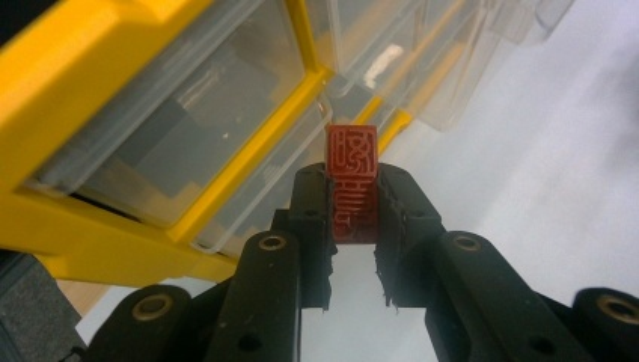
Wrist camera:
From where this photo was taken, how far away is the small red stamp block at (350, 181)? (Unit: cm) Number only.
10.6
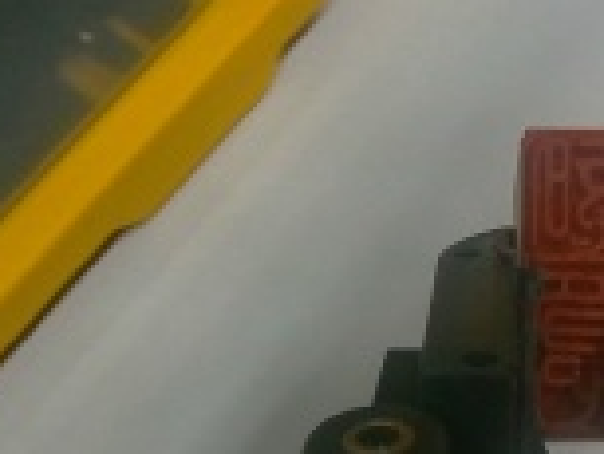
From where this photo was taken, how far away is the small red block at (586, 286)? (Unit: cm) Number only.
10.2
